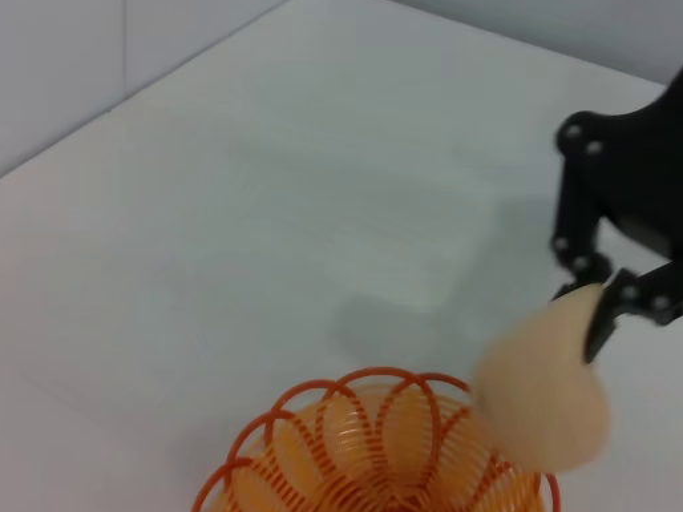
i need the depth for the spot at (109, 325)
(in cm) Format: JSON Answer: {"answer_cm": 42.3}
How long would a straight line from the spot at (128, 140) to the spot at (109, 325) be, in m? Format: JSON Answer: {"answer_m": 0.183}
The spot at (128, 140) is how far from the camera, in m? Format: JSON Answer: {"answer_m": 0.562}
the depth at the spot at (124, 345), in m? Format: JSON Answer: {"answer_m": 0.414}
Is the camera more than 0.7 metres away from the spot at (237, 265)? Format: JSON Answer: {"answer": false}
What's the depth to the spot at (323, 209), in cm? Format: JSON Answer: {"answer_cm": 53.9}
